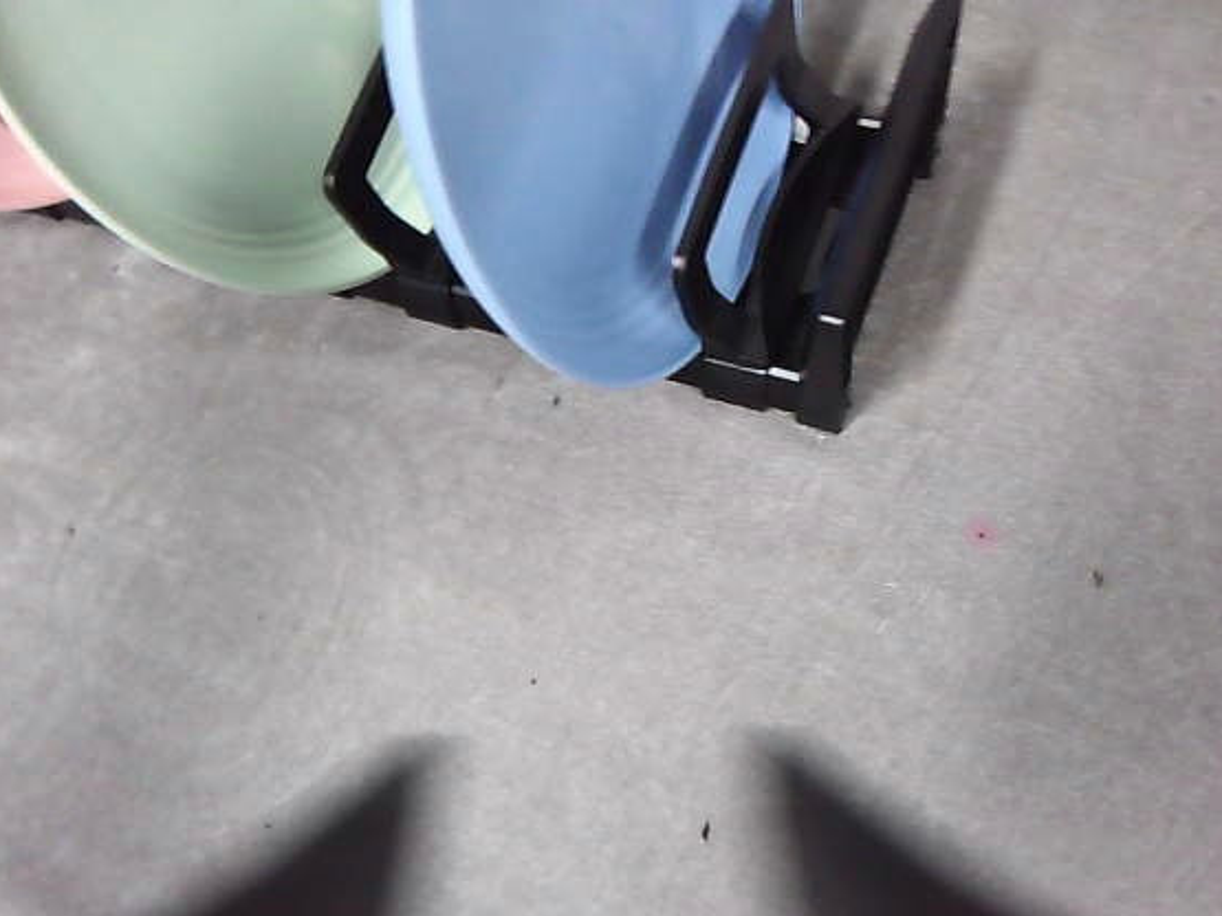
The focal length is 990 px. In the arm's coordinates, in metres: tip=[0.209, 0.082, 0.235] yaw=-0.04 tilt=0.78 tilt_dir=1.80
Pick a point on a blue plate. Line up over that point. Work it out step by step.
Blue plate: at (564, 155)
Spot straight below the gripper: (758, 855)
Offset right in the image ≈ -0.036 m
Offset up in the image ≈ 0.188 m
Image right, in the arm's axes = (cos(yaw), sin(yaw)) = (cos(-0.04), sin(-0.04)) = (0.999, -0.040)
Image up, in the arm's axes = (-sin(yaw), cos(yaw)) = (0.040, 0.999)
Move = offset right * image right + offset up * image up = -0.036 * (0.999, -0.040) + 0.188 * (0.040, 0.999) = (-0.028, 0.189) m
Goal = tip + move = (0.209, 0.082) + (-0.028, 0.189) = (0.181, 0.271) m
Distance to move = sqrt((-0.028)^2 + 0.189^2) = 0.191 m
Lined up to begin with (within 0.02 m)? 0.191 >= 0.02, so no
